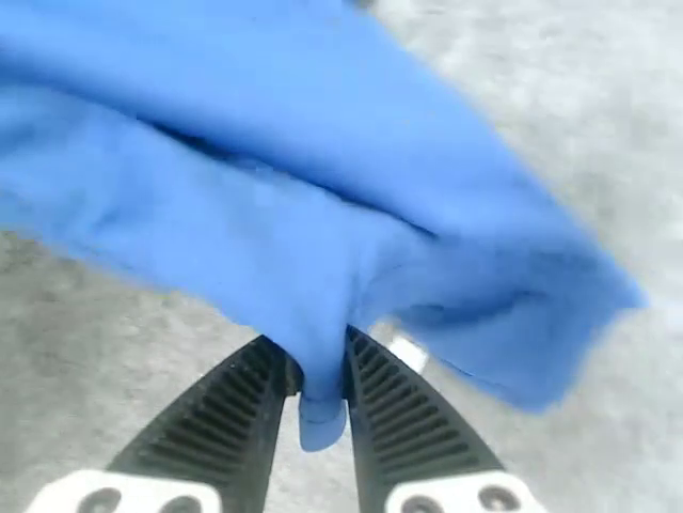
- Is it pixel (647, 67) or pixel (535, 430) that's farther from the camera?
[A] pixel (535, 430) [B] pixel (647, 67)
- [A]
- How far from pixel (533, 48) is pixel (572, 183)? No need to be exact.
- 2 in
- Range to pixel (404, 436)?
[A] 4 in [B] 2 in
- [A]
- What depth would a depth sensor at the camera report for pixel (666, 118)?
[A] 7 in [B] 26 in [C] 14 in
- [A]
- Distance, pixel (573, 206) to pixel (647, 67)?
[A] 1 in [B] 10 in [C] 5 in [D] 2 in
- [D]
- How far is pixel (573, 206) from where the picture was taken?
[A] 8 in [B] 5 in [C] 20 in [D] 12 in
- [A]
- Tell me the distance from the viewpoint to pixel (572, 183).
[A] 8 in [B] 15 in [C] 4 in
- [A]
